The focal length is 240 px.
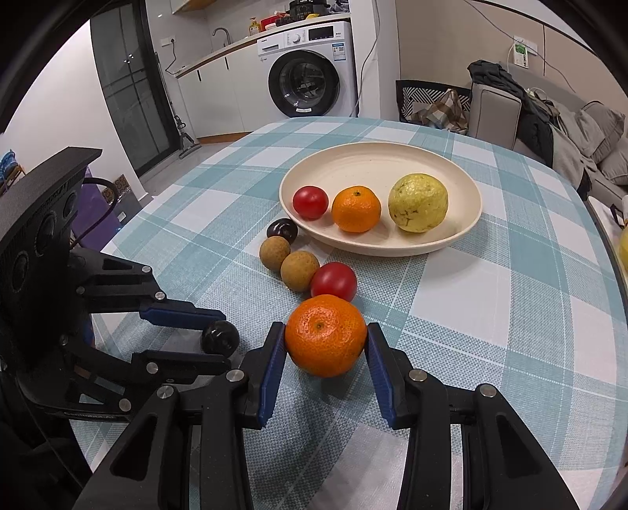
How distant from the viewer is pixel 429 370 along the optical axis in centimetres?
12.7

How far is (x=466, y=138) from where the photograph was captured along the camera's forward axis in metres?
0.370

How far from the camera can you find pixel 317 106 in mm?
1563

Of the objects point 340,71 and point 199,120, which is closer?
point 340,71

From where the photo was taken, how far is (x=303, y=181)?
25.6cm

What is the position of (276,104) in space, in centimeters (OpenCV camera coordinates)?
(-40.0, -134.5, 158.2)

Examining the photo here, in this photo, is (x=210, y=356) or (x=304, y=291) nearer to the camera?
(x=210, y=356)

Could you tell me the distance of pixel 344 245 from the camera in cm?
16.9

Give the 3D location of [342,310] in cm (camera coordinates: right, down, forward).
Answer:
(0.8, 1.9, 11.5)

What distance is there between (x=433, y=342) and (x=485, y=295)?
0.199 ft

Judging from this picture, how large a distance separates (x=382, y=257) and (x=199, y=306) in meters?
0.156

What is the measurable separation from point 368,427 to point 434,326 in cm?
7.7

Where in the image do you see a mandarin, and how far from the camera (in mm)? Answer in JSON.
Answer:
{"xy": [325, 336], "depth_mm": 107}

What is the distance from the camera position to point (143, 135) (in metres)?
1.678

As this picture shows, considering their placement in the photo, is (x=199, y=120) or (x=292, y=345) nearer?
(x=292, y=345)

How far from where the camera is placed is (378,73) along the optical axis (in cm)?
131.9

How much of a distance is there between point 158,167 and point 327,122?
8.477 feet

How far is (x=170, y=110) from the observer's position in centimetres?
182.1
